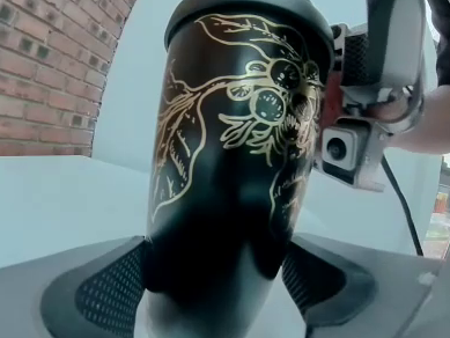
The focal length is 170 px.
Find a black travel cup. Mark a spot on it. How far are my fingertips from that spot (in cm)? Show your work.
Where the fingertips would meet: at (224, 231), depth ≈ 11.0 cm
Black travel cup: at (248, 44), depth ≈ 6.7 cm
Ahead = object depth - fingertip depth = 6.7 - 11.0 = -4.3 cm
Right of the fingertips ≈ 0.7 cm
Down from the fingertips ≈ -9.9 cm
Distance = √(ahead² + right² + down²) = √((-4.3)² + 0.7² + (-9.9)²) = 10.8 cm
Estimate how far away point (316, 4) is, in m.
0.49
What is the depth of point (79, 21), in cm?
43.7
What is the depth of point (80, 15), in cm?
43.2
